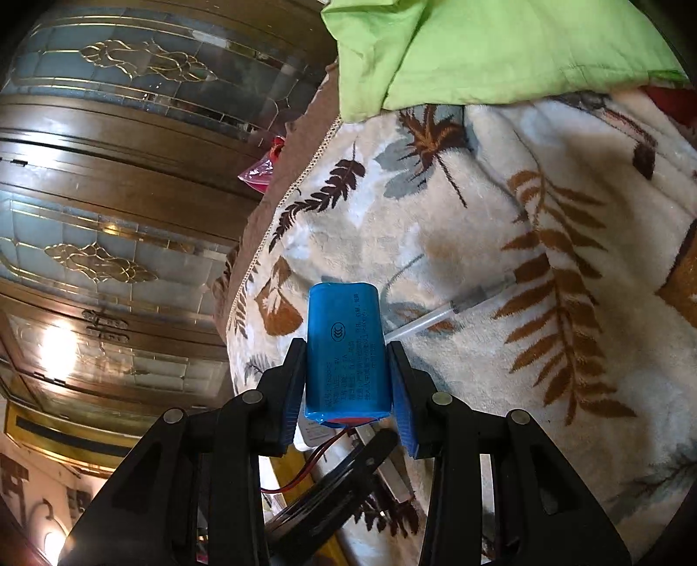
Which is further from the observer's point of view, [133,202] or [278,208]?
[133,202]

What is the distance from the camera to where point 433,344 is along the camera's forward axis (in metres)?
0.183

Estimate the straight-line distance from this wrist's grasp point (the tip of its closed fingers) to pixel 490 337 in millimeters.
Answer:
94

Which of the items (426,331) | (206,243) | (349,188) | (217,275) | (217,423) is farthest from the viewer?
(217,275)

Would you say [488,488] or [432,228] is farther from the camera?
[432,228]

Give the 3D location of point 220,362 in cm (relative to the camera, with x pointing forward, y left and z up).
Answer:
(147.0, 76.6, -46.9)

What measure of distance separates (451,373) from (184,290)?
3.953ft

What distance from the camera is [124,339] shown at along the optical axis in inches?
41.76

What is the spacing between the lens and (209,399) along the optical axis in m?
1.704

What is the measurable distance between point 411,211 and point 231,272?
0.470 m

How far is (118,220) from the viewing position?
72.8 cm

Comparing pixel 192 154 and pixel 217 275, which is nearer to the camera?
pixel 192 154

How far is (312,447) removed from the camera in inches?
8.73

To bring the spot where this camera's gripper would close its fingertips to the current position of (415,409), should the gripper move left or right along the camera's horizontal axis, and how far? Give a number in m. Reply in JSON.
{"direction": "right", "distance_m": 0.021}

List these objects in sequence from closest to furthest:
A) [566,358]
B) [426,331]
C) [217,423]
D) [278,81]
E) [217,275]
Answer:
[217,423], [566,358], [426,331], [278,81], [217,275]

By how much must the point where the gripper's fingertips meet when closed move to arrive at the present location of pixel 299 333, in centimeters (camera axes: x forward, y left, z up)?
(17.8, 5.5, -1.9)

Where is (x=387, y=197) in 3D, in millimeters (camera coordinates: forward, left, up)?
(245, -39, 84)

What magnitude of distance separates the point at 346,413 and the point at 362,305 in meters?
0.049

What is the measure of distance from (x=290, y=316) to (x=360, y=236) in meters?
0.127

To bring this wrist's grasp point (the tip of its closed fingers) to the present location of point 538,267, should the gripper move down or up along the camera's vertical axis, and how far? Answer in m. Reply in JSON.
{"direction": "up", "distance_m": 0.047}

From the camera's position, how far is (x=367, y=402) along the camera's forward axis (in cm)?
10.1

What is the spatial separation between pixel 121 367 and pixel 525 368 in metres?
1.885

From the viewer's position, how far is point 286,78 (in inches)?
26.69

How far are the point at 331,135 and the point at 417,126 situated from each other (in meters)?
0.188

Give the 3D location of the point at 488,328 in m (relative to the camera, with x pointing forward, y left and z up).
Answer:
(0.154, -0.091, -0.027)

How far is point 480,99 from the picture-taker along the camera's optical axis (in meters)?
0.141

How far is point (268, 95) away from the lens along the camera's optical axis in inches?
27.58
